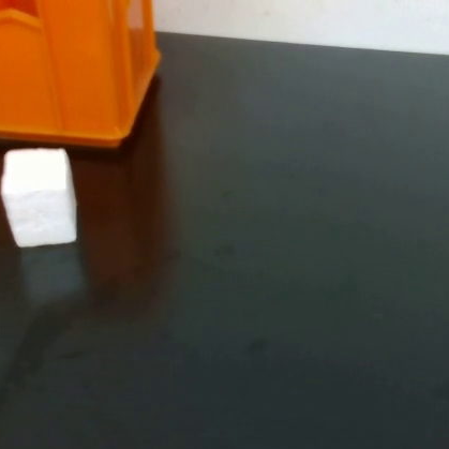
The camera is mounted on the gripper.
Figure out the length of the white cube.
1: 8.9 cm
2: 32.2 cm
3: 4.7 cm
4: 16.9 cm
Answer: 3
